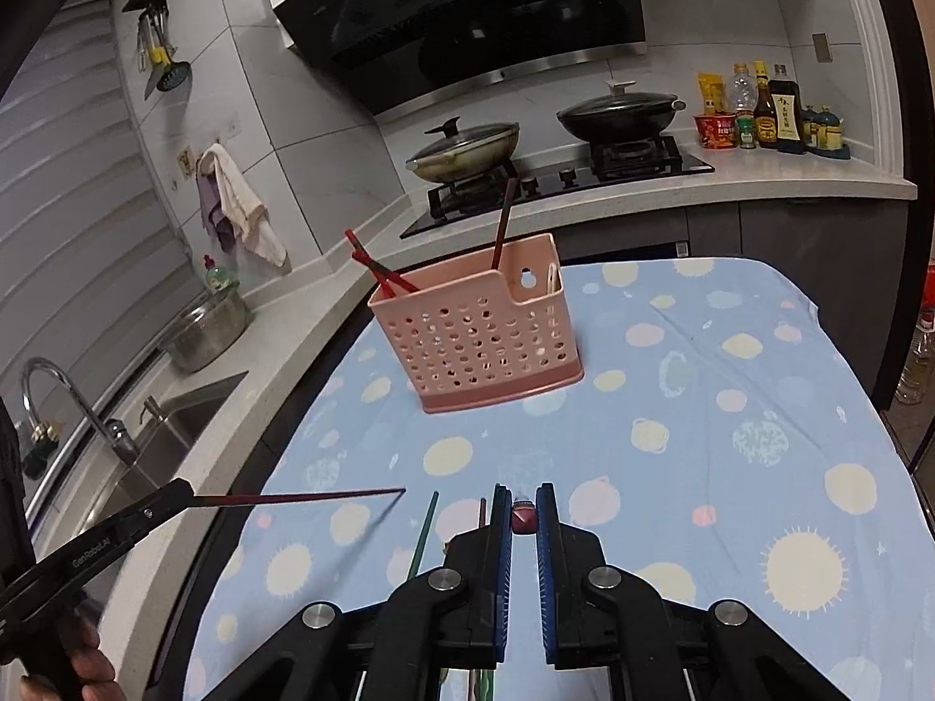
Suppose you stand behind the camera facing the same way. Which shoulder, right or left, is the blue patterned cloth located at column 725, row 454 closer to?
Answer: Right
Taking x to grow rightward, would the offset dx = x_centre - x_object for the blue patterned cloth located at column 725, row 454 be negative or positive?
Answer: Negative
